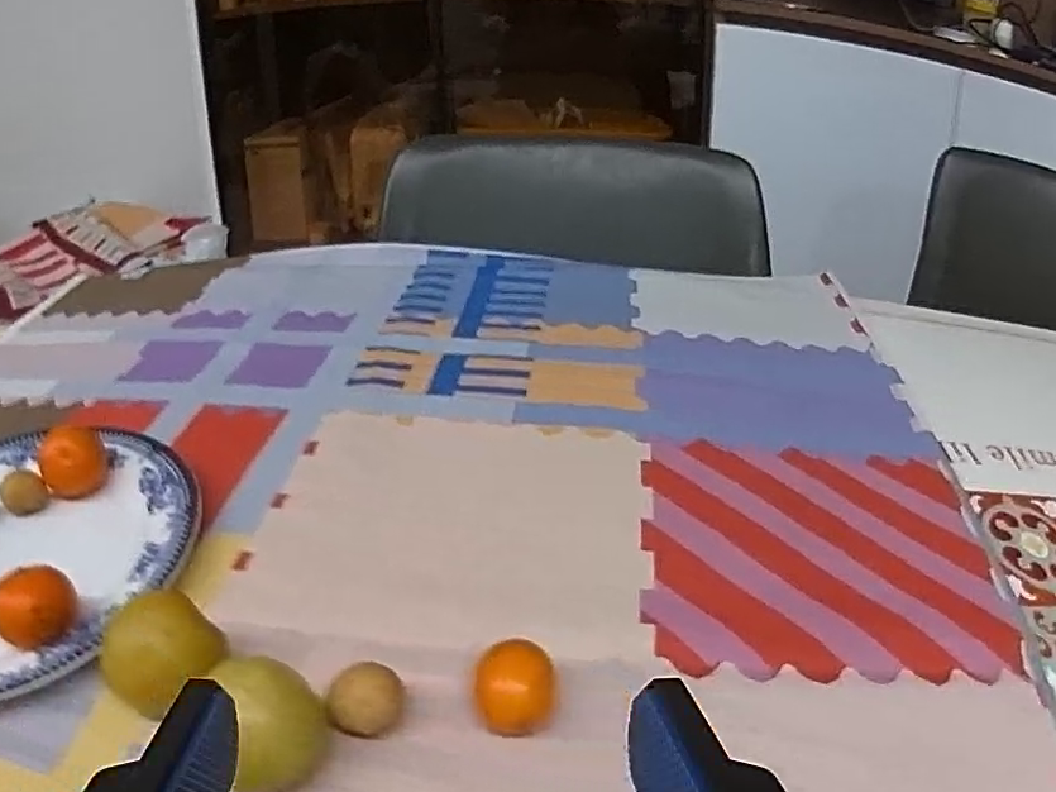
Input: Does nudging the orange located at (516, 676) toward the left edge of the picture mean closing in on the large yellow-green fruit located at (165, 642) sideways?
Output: yes
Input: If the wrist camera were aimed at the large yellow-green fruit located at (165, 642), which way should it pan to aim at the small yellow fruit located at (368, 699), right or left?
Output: right
